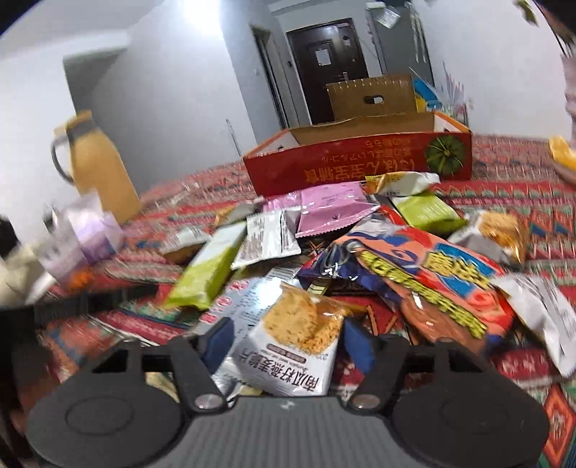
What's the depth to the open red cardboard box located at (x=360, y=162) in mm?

339 mm

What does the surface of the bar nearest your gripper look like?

It looks lumpy and brown, with a shiny clear wrapper over it.

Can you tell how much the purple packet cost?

No, I can't tell its price.

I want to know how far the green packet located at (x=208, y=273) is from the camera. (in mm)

234 mm

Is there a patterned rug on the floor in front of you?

Yes, there is.

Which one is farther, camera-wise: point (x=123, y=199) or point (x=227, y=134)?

Point (x=227, y=134)

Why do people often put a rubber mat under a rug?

It helps stop the rug from slipping on a smooth floor.

